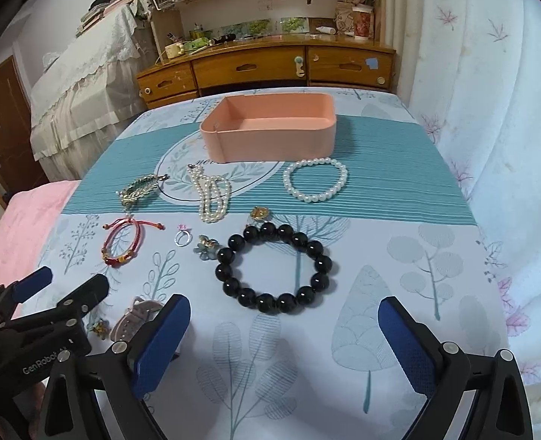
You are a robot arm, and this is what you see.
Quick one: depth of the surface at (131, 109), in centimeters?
~101.6 centimeters
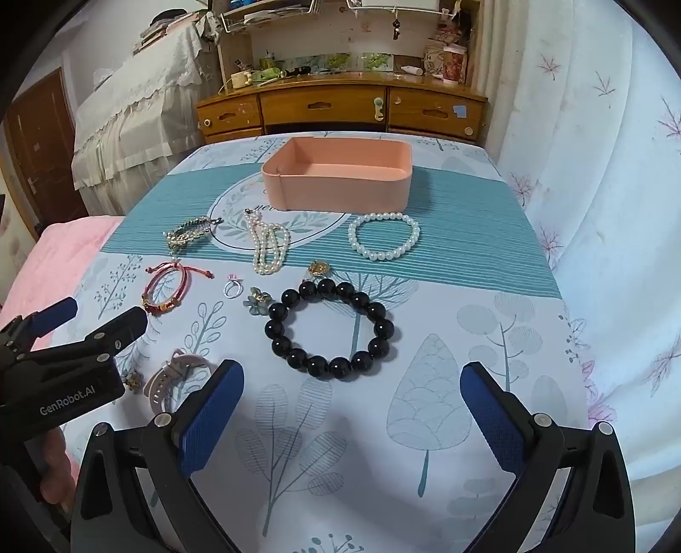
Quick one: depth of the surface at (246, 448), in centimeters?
~14.6 centimeters
